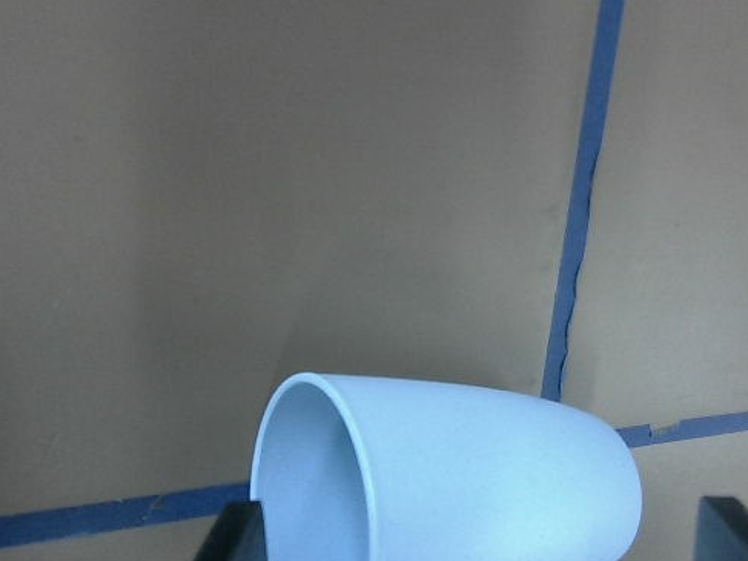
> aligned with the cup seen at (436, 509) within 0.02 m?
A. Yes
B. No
A
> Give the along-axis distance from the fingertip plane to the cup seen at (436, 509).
0.008 m
